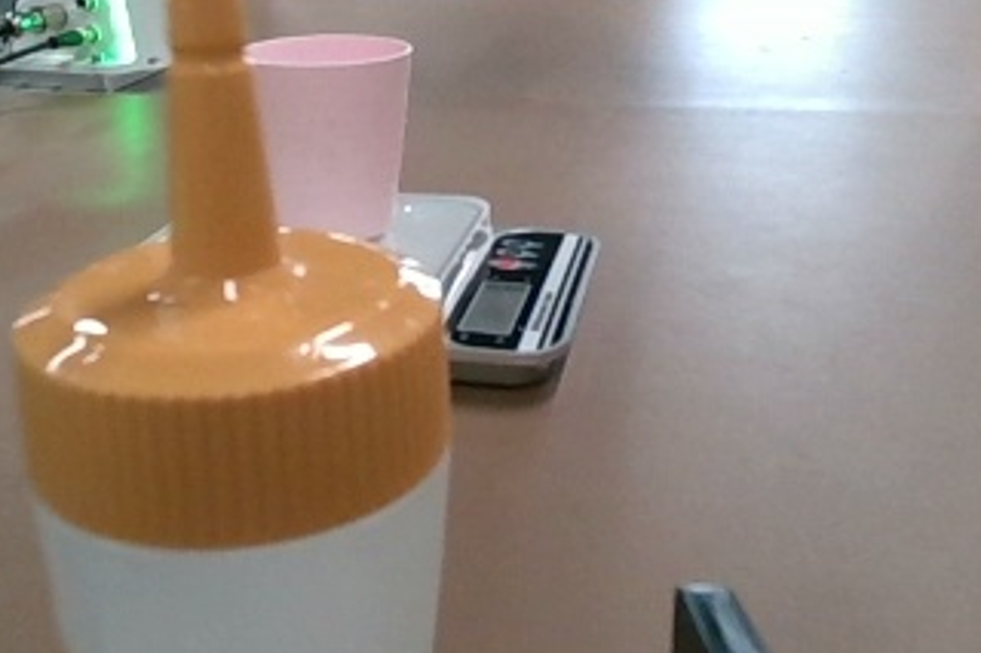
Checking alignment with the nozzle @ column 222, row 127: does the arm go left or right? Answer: left
